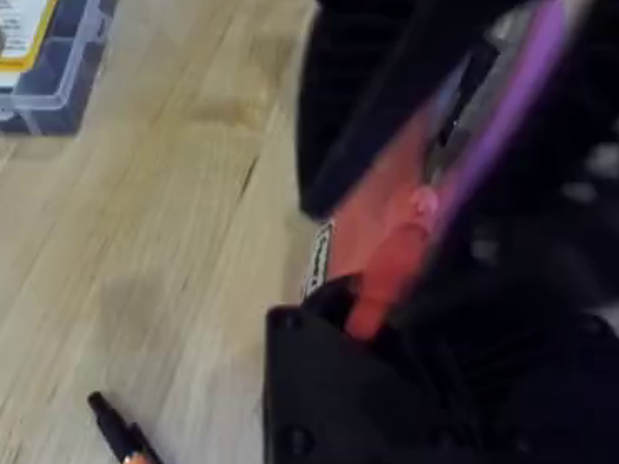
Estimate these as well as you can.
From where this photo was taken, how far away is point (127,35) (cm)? 38.9 cm
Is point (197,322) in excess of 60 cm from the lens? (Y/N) N
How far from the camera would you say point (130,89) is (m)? 0.366 m
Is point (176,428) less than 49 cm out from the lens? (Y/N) Y
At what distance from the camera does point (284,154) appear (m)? 0.342 m
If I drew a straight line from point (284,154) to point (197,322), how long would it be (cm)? 10.9 cm
